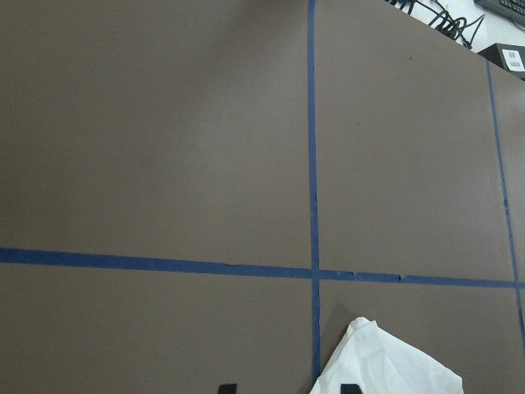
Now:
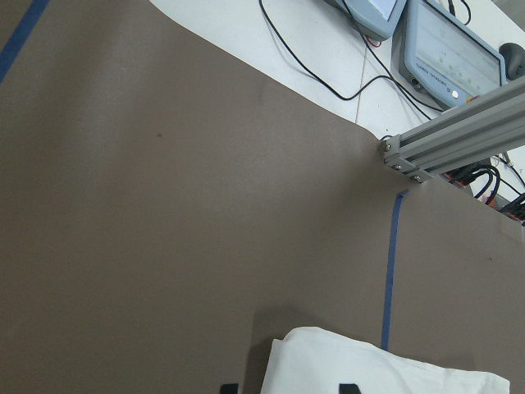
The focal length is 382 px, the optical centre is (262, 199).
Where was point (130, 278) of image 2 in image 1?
[49, 45]
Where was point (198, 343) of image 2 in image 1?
[129, 104]
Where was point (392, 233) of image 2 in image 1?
[309, 26]
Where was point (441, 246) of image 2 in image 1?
[359, 42]
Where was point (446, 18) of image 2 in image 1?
out of view
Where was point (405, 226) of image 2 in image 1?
[321, 21]
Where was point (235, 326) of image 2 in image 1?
[164, 93]
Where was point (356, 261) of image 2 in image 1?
[275, 48]
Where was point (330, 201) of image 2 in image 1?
out of view
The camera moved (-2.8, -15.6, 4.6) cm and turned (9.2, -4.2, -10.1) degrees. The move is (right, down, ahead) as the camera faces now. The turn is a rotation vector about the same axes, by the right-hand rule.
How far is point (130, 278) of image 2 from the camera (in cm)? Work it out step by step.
In image 1: (49, 45)
Lens distortion: small
Without the rotation = (49, 45) rotated by (-9.2, 4.2, 10.1) degrees = (117, 87)
Shift in y = 87 - 278 = -191 px
Pixels from centre = 87 - 199 = -112 px
Depth = (focal length × move down - pixels from centre × move ahead) / shift = (382 × (-15.6) - (-112) × 4.6) / (-191) = (-5959.2 - (-515.2)) / (-191) = -5444 / (-191) = 28.5 cm
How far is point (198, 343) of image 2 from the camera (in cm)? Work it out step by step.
In image 1: (129, 104)
Lens distortion: small
Without the rotation = (129, 104) rotated by (-9.2, 4.2, 10.1) degrees = (175, 150)
Shift in y = 150 - 343 = -193 px
Pixels from centre = 150 - 199 = -49 px
Depth = (focal length × move down - pixels from centre × move ahead) / shift = (382 × (-15.6) - (-49) × 4.6) / (-193) = (-5959.2 - (-225.4)) / (-193) = -5733.8 / (-193) = 29.7 cm
